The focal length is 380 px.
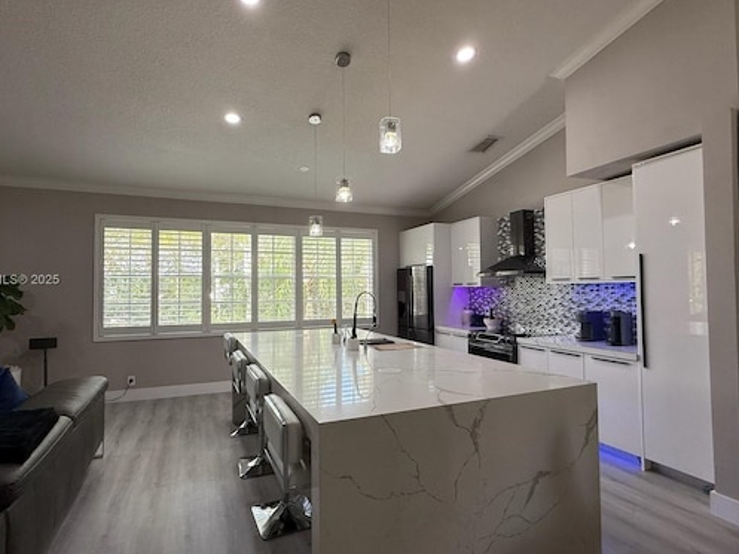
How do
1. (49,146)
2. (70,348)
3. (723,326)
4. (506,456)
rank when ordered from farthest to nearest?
(70,348) → (49,146) → (723,326) → (506,456)

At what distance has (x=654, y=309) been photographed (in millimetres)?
2882

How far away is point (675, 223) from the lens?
276cm

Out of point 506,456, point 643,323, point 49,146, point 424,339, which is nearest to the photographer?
point 506,456

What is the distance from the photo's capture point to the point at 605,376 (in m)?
3.25

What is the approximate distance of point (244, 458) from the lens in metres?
3.01

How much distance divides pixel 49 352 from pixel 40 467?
3.47 m

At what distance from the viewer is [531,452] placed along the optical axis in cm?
167

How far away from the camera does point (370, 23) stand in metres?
2.70

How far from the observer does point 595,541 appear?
1839 millimetres

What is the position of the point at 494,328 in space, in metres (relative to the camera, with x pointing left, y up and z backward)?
(-1.51, -0.64, -4.82)

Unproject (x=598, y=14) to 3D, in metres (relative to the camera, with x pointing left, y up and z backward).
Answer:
(-1.65, 1.92, -2.93)

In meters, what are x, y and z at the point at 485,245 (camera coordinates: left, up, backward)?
(-1.50, 0.41, -5.17)

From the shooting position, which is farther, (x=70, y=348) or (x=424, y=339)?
(x=424, y=339)

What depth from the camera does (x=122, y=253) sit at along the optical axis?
15.1 ft

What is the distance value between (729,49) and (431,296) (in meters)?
3.72

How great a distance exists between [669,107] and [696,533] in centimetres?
264

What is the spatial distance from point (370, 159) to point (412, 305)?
231cm

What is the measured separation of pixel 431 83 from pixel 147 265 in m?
3.95

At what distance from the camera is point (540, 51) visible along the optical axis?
10.7 ft

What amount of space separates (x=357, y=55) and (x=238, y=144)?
5.51ft

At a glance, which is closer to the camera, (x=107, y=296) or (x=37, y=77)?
(x=37, y=77)

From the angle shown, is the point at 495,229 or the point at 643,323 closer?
the point at 643,323
